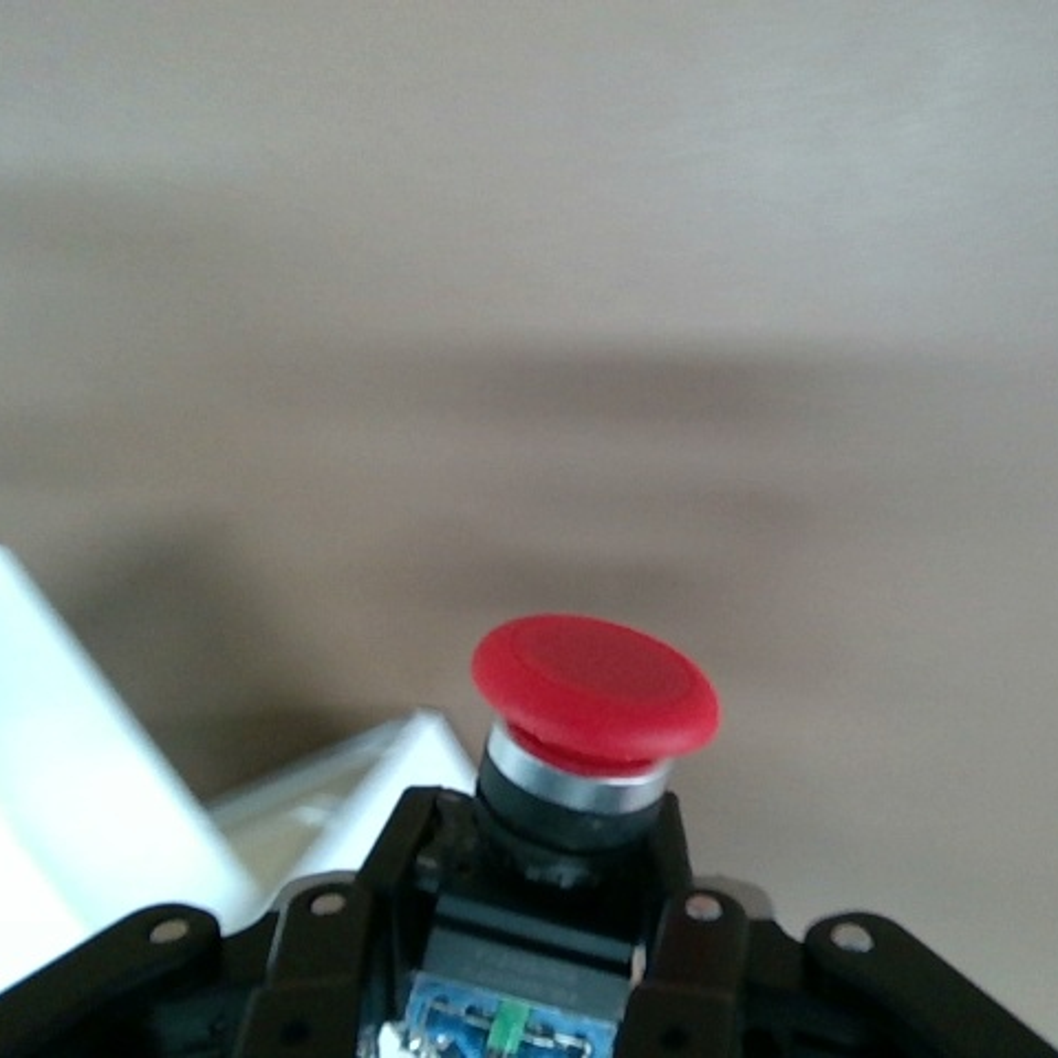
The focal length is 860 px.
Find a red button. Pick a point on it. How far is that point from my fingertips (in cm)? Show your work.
Where the fingertips would meet: pixel (544, 843), depth ≈ 16.4 cm
Red button: pixel (591, 695), depth ≈ 12.1 cm
Ahead = object depth − fingertip depth = 12.1 − 16.4 = -4.3 cm
Right of the fingertips ≈ 1.0 cm
Down from the fingertips ≈ -3.7 cm
Distance = √(ahead² + right² + down²) = √((-4.3)² + 1.0² + (-3.7)²) = 5.8 cm
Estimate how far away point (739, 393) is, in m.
0.370
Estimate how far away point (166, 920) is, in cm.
11.2
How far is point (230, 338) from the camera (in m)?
0.404
